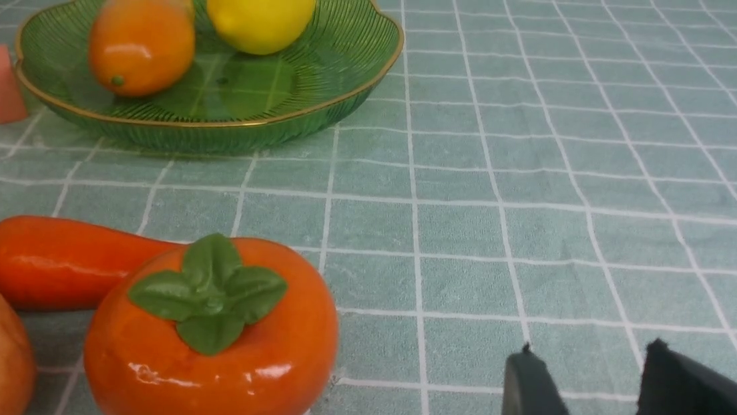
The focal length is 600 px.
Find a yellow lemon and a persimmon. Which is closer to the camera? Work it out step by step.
Yellow lemon: at (260, 25), depth ≈ 43.5 cm
Persimmon: at (212, 343), depth ≈ 19.4 cm
Comparison: 19.4 < 43.5
Closer: persimmon
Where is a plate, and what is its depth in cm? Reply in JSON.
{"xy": [248, 102], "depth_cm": 41.3}
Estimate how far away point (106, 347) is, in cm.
19.8
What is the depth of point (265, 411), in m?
0.197
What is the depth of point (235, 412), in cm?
19.2
